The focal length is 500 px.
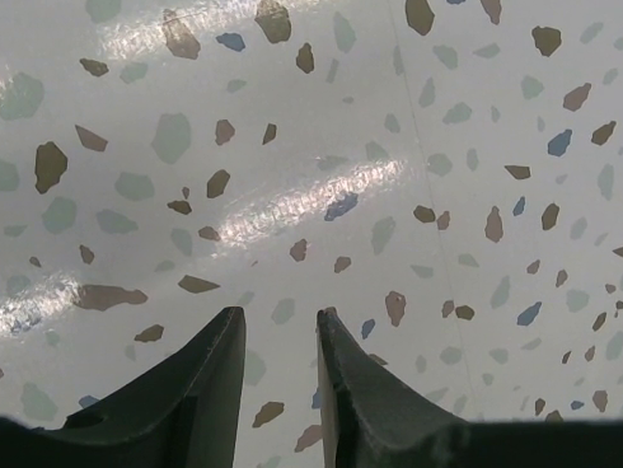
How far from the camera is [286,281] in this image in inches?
9.55

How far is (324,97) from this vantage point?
0.744ft

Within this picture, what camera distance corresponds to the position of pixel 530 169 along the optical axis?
0.28 m

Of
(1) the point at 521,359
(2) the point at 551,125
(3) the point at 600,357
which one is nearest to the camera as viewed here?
(2) the point at 551,125

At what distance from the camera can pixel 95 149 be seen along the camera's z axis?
200 millimetres

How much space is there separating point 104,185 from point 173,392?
5.66 inches

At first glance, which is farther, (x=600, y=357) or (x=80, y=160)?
(x=600, y=357)

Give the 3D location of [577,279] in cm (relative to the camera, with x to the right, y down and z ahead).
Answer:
(16.6, 2.8, 30.9)

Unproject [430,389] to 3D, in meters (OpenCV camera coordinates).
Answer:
(0.070, 0.091, 0.290)

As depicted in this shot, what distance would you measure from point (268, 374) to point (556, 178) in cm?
19.5

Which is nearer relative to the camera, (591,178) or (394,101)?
(394,101)

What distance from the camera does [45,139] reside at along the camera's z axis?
193mm

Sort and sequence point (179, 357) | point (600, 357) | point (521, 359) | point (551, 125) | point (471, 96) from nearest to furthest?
point (179, 357), point (471, 96), point (551, 125), point (521, 359), point (600, 357)

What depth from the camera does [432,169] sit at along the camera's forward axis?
25.5 cm

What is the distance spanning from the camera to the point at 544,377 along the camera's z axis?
0.32m

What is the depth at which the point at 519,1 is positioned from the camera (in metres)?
0.25

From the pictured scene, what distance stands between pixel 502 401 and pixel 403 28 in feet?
0.76

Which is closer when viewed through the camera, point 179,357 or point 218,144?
point 179,357

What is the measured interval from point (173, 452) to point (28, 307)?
173 mm

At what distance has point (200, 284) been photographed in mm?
228

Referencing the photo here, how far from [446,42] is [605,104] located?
113 millimetres

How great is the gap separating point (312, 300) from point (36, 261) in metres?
0.13

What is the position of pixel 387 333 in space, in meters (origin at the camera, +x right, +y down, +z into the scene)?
(0.041, 0.054, 0.270)
